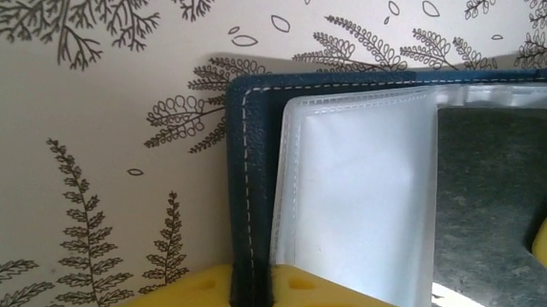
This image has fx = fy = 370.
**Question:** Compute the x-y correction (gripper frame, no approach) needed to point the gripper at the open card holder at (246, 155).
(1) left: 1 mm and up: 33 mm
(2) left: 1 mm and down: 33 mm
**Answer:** (1)

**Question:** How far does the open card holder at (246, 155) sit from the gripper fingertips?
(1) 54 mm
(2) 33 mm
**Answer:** (2)

